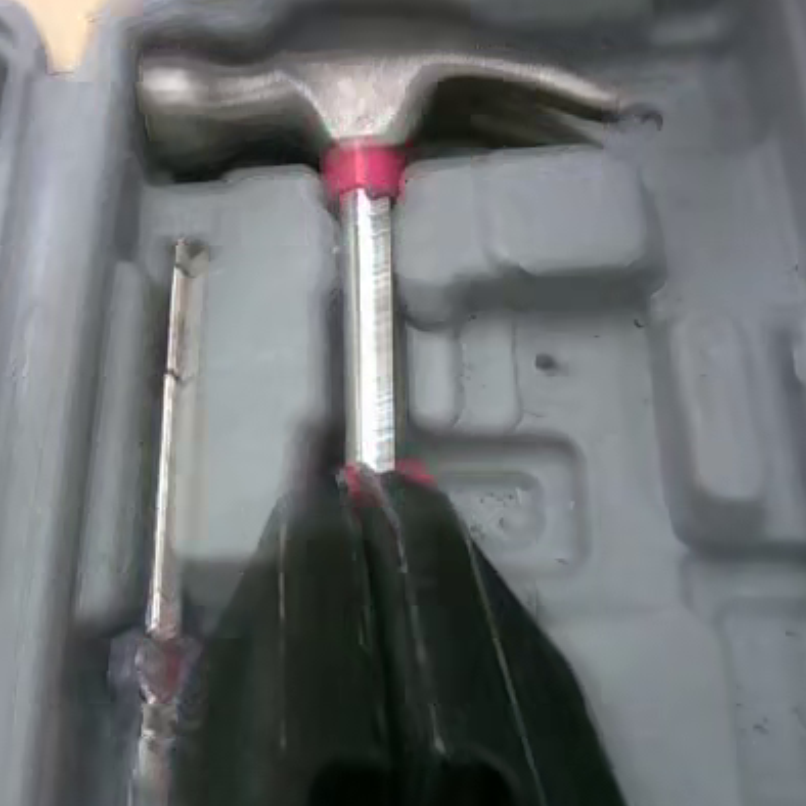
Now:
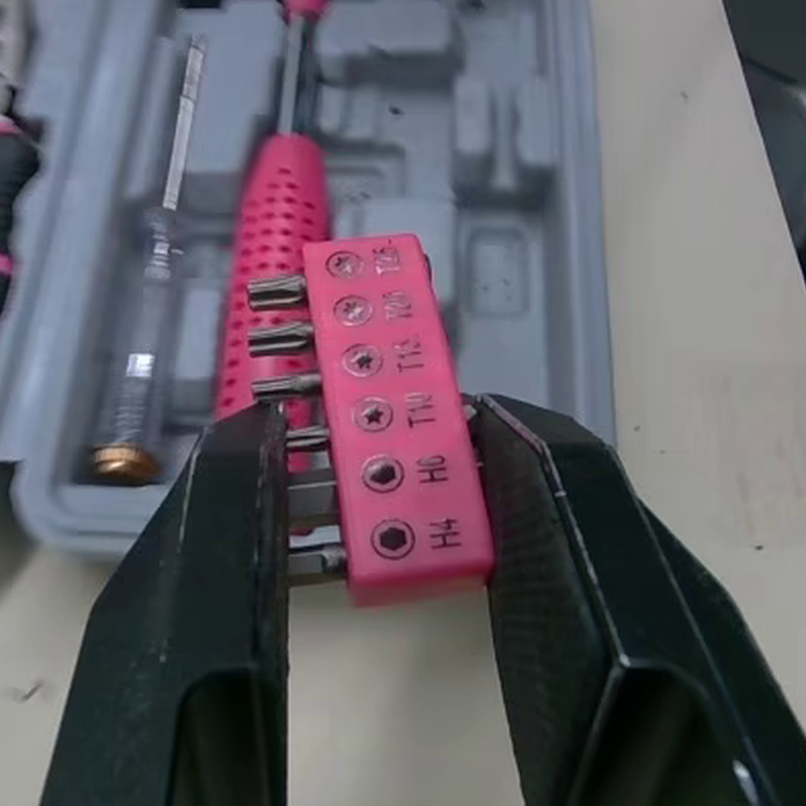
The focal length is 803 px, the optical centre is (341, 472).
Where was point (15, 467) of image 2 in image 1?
out of view
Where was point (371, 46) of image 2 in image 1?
[497, 259]
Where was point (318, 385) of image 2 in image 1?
out of view
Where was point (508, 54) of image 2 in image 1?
[736, 226]
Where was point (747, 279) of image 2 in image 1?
out of view
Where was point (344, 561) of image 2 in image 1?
out of view
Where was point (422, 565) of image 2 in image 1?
out of view
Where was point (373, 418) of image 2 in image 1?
out of view
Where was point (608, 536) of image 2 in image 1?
on the gripper
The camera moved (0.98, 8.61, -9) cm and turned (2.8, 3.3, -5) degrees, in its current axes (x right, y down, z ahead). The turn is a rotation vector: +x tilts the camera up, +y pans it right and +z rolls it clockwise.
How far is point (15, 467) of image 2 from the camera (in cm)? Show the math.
Match in image 1: out of view, so can't triangulate
Depth by eye ≈ 16.2 cm
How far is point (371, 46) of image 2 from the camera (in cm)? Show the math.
Match in image 1: (497, 259)
Lens distortion: small
Without the rotation = (497, 259) rotated by (-2.8, -3.3, 5) degrees = (464, 314)
Parallax in y = 314 - 46 = 268 px
Pixels from centre = 314 - 472 = -158 px
Depth = (focal length * move down - pixels from centre * move ahead) / parallax = (803 * 8.61 - (-158) * (-9)) / 268 = (6913.83 - 1422) / 268 = 5491.83 / 268 = 20.5 cm
